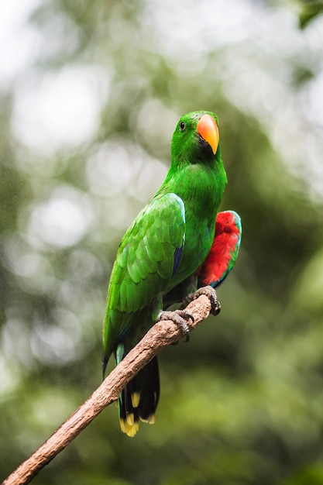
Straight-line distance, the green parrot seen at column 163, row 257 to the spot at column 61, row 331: 10.1 inches.
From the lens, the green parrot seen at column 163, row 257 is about 30.0 inches away.
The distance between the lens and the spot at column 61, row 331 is 38.1 inches.
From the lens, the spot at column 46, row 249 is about 38.2 inches away.
